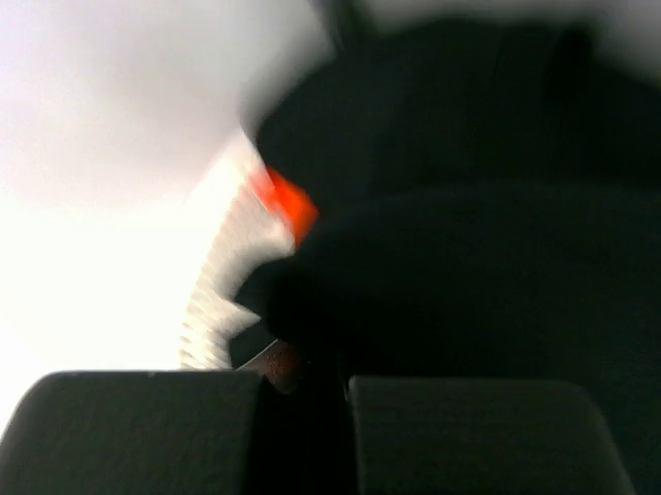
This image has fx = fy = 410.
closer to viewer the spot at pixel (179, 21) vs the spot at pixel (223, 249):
the spot at pixel (179, 21)
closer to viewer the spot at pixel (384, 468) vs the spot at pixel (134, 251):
the spot at pixel (384, 468)
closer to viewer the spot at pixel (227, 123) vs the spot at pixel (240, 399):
the spot at pixel (240, 399)
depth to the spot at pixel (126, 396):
3.3 cm
